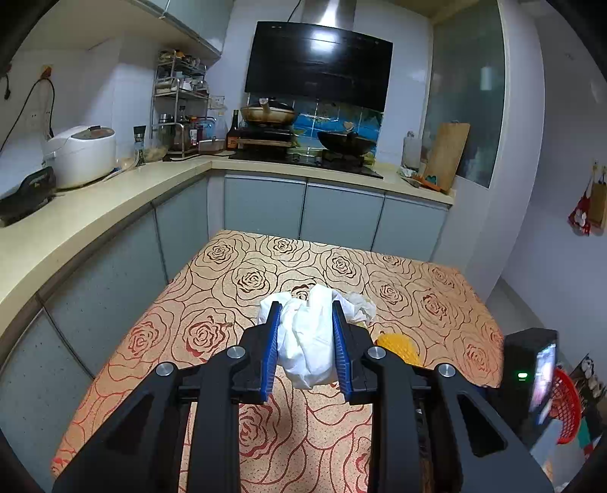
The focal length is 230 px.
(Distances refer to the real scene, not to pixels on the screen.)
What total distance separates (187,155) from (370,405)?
48.13 inches

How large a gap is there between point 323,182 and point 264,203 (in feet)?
0.90

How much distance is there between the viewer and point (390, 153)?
1422mm

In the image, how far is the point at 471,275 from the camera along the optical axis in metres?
0.91

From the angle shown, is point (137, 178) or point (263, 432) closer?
point (263, 432)

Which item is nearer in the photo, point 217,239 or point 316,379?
point 316,379

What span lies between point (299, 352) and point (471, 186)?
3.778ft

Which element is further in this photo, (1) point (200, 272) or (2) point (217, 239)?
(2) point (217, 239)

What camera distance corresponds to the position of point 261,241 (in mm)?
549

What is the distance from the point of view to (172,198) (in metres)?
0.66

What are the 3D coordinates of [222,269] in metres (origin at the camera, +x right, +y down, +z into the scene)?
(-0.154, 0.034, 0.428)

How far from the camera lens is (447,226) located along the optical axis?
3.427 ft

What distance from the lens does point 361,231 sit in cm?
109.2

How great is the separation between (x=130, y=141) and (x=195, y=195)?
0.45 metres

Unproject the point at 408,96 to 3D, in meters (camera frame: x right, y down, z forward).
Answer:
(0.708, -1.049, 1.208)

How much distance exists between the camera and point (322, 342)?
97mm

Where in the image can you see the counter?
(114,204)

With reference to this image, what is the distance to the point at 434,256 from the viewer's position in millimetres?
1153
